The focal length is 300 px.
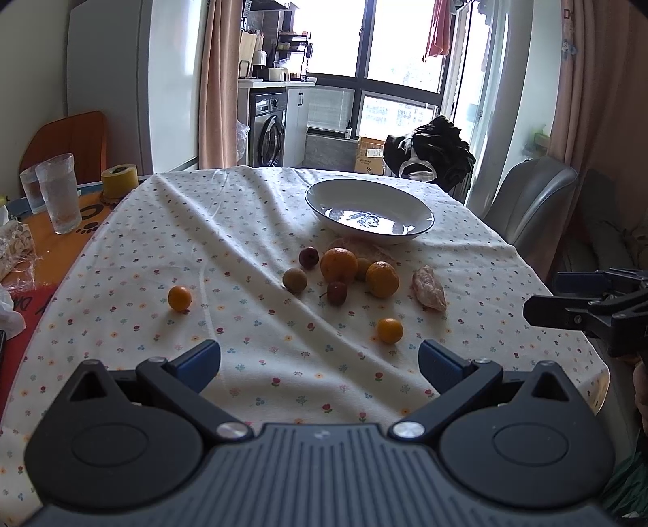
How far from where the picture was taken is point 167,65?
82.4cm

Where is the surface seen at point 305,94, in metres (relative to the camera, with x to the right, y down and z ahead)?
(-0.143, -1.630, 2.452)

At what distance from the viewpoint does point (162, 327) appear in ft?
0.871

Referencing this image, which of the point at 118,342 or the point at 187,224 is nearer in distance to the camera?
the point at 118,342

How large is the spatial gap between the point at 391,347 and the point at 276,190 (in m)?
0.382

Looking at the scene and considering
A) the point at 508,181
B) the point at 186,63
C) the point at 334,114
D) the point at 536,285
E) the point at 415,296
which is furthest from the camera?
the point at 334,114

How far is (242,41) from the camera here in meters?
1.365

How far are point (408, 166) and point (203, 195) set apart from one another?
1.100 meters

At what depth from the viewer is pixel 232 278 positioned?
0.340m

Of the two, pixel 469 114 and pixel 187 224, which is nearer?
pixel 187 224

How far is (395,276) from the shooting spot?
32.8 cm

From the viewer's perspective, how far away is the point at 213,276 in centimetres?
34.0

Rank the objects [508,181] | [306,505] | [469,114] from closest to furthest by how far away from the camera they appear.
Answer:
[306,505]
[508,181]
[469,114]

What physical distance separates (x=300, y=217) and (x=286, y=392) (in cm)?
31.2

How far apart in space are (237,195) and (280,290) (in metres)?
0.284

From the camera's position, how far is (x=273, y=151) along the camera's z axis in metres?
2.055

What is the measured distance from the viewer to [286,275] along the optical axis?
328mm

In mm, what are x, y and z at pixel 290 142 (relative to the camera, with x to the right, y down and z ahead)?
(-262, -1112, 2462)

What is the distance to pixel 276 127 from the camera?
1994mm

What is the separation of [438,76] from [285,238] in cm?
282.1

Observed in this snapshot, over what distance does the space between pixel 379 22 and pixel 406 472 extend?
319.0 cm

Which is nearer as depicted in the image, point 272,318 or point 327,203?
point 272,318

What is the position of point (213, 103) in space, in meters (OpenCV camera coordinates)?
(-0.487, -0.755, 1.154)
